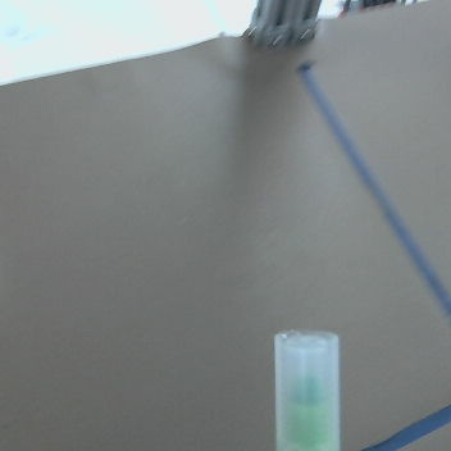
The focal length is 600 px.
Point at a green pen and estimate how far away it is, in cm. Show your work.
Location: (308, 377)
Edge pixels: (276, 411), (339, 410)
Apparent span = √((339 - 276)² + (411 - 410)²) = 63 px
Physical span ≈ 1.6 cm
Distance from the camera = focal length · physical span / apparent span = 600 · 1.6 / 63 = 15.2 cm
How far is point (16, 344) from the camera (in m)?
0.393
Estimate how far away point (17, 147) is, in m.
0.476
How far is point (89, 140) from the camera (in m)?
0.490
